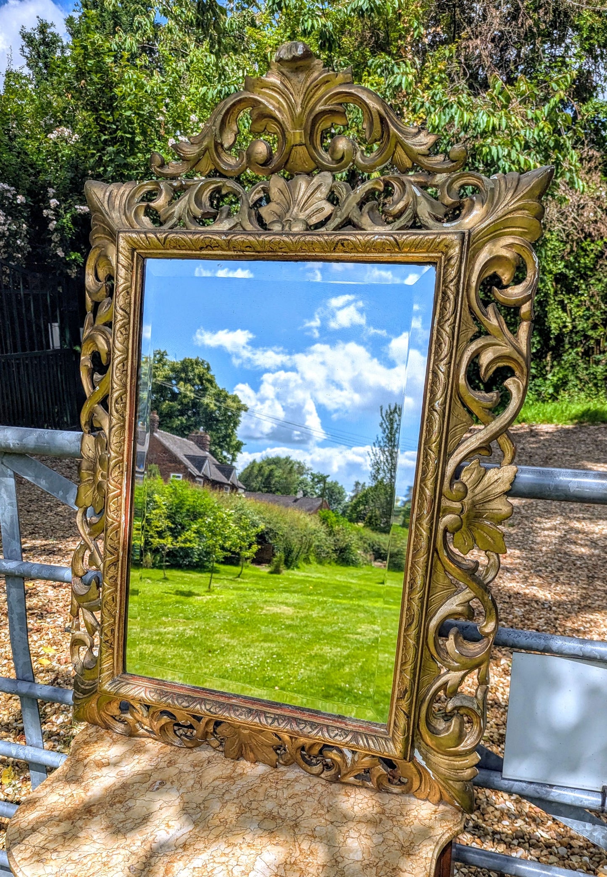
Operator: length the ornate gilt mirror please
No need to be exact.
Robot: 104 cm.
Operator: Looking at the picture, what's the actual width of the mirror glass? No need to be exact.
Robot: 42 cm.
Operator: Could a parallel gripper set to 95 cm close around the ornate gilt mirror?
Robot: Yes.
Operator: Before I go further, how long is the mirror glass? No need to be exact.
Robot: 65 cm.
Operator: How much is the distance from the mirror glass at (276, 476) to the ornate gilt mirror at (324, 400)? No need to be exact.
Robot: 14 cm.
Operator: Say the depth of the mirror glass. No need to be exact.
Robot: 112 cm.
